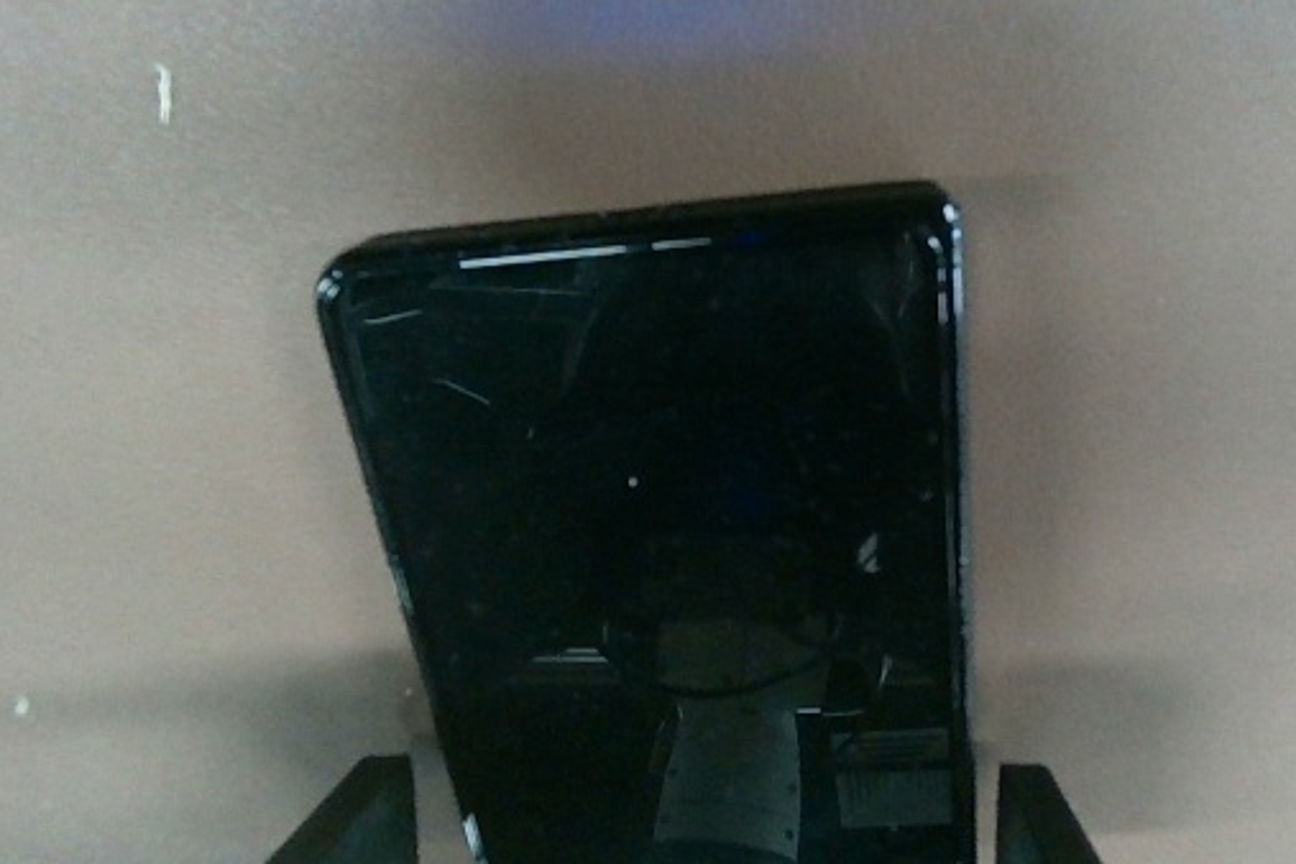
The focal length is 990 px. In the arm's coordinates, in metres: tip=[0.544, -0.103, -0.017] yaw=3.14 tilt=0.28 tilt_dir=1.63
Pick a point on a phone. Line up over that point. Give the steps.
Phone: at (676, 522)
Going straight down, the gripper lands at: (715, 785)
Error right in the picture ≈ -0.002 m
Error up in the picture ≈ 0.062 m
Picture right, in the arm's axes = (cos(yaw), sin(yaw)) = (cos(3.14), sin(3.14)) = (-1.000, 0.002)
Picture up, in the arm's axes = (-sin(yaw), cos(yaw)) = (-0.002, -1.000)
Move = error right * picture right + error up * picture up = -0.002 * (-1.000, 0.002) + 0.062 * (-0.002, -1.000) = (0.002, -0.062) m
Goal = tip + move = (0.544, -0.103) + (0.002, -0.062) = (0.546, -0.165) m
Length of the move = sqrt(0.002^2 + (-0.062)^2) = 0.062 m
Lined up before moving (within 0.02 m)? 0.062 >= 0.02, so no
